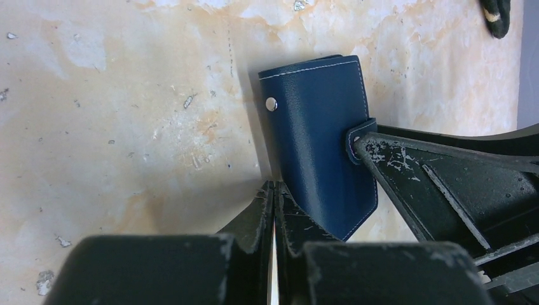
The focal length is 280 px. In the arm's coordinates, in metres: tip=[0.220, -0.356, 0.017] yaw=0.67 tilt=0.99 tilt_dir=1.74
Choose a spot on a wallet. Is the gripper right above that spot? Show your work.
Wallet: pixel (313, 89)
Where the gripper would land: (268, 186)
Gap right in the picture ≈ 0.016 m
Gap up in the picture ≈ 0.052 m
Picture right, in the arm's axes = (cos(yaw), sin(yaw)) = (cos(0.67), sin(0.67)) = (0.784, 0.621)
Picture up, in the arm's axes = (-sin(yaw), cos(yaw)) = (-0.621, 0.784)
Move = gap right · picture right + gap up · picture up = 0.016 · (0.784, 0.621) + 0.052 · (-0.621, 0.784) = (-0.020, 0.051) m
Goal = tip + move = (0.220, -0.356) + (-0.020, 0.051) = (0.200, -0.305) m
Distance to move = √((-0.020)² + 0.051²) = 0.055 m
Lined up (within 0.02 m)? 0.055 ≥ 0.02, so no
